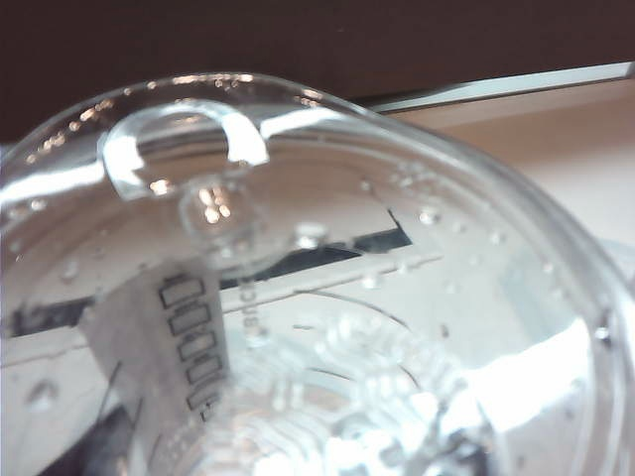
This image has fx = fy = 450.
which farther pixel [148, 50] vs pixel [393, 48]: pixel [393, 48]
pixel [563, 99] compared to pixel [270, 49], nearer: pixel [270, 49]
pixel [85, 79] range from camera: 26.4 centimeters
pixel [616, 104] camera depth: 39.3 centimeters
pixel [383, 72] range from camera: 32.9 centimeters
